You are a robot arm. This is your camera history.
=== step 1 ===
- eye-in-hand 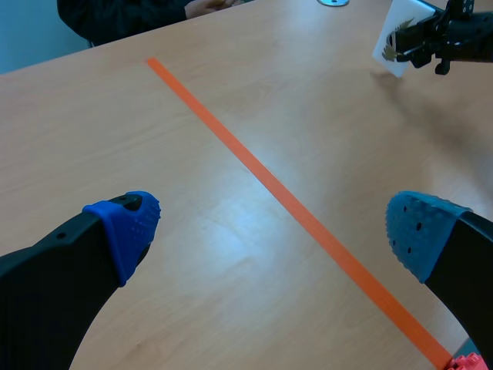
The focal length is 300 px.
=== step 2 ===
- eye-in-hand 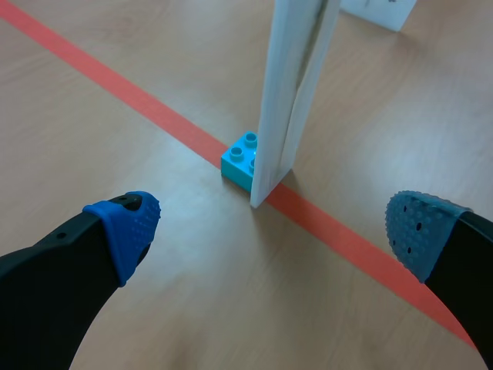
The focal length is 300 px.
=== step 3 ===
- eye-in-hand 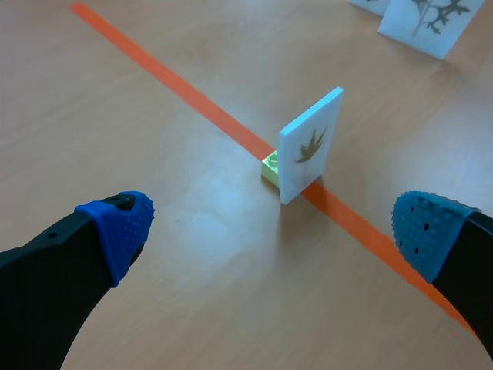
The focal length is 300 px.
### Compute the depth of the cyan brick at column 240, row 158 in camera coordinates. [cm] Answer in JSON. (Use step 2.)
{"value_cm": 19.8}

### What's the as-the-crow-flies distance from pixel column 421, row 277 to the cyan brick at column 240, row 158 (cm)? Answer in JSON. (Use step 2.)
{"value_cm": 12.9}

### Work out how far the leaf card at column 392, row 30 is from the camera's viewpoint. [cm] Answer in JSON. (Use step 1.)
{"value_cm": 44.8}

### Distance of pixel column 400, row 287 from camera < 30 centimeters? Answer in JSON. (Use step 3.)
{"value": true}

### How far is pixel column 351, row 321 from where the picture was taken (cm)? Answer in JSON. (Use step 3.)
{"value_cm": 21.2}

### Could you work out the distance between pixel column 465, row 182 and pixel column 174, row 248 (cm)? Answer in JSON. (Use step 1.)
{"value_cm": 36.5}

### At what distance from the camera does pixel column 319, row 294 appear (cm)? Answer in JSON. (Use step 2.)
{"value_cm": 18.0}

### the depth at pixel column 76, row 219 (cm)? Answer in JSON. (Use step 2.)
{"value_cm": 8.4}

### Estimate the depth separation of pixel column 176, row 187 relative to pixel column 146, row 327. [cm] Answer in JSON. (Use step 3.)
{"value_cm": 5.4}

